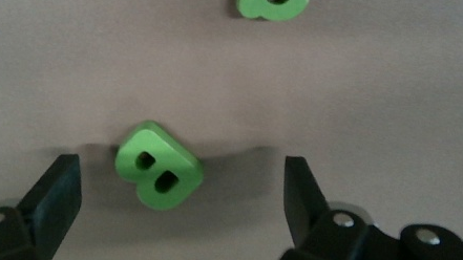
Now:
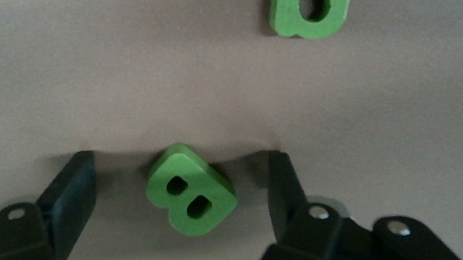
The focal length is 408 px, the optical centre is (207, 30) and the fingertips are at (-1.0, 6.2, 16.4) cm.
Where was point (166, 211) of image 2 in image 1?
[134, 185]
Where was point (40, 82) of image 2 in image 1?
[26, 75]
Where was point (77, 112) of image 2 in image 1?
[60, 105]
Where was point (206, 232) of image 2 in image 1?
[173, 207]
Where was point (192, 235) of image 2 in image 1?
[159, 209]
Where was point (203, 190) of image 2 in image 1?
[170, 165]
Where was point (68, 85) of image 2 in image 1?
[53, 78]
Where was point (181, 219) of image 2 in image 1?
[148, 193]
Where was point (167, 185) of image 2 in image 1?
[135, 159]
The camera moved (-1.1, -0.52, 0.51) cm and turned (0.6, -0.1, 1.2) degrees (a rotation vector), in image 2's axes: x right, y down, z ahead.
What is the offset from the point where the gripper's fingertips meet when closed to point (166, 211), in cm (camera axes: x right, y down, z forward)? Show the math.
Same point in image 1: (134, 185)
Lens distortion: small
With the camera's turn undone = (134, 185) rotated by (-0.6, 0.1, -1.2) degrees = (138, 191)
Disparity in x = 138 − 166 = -28 px
Pixels from centre = 138 − 207 = -69 px
Depth = (focal length × move right − pixels from centre × move ahead) ÷ disparity = (408 × (-1.1) − (-69) × 0.51) ÷ (-28) = (-448.8 − (-35.19)) ÷ (-28) = -413.61 ÷ (-28) = 14.8 cm
Right of the camera = (x − centre x) × depth ÷ focal length = (166 − 207) × 14.8 ÷ 408 = -1.5 cm
Down from the camera = (y − centre y) × depth ÷ focal length = (211 − 30) × 14.8 ÷ 408 = 6.6 cm
From the fingertips = (right, down, depth) − fingertips = (-1.5, 6.6, 14.8) − (-1.0, 6.2, 16.4) = (-0.5, 0.4, -1.6) cm
Would the fingertips close on that exact spot? yes
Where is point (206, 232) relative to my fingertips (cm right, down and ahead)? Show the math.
Same point in image 1: (173, 207)
Lens distortion: small
With the camera's turn undone = (173, 207) rotated by (-0.6, 0.1, -1.2) degrees = (177, 213)
Disparity in x = 177 − 206 = -29 px
Pixels from centre = 177 − 207 = -30 px
Depth = (focal length × move right − pixels from centre × move ahead) ÷ disparity = (408 × (-1.1) − (-30) × 0.51) ÷ (-29) = (-448.8 − (-15.3)) ÷ (-29) = -433.5 ÷ (-29) = 14.9 cm
Right of the camera = (x − centre x) × depth ÷ focal length = (206 − 207) × 14.9 ÷ 408 = 0.0 cm
Down from the camera = (y − centre y) × depth ÷ focal length = (232 − 30) × 14.9 ÷ 408 = 7.4 cm
From the fingertips = (right, down, depth) − fingertips = (0.0, 7.4, 14.9) − (-1.0, 6.2, 16.4) = (1.0, 1.2, -1.5) cm
Would the fingertips close on that exact spot? maybe
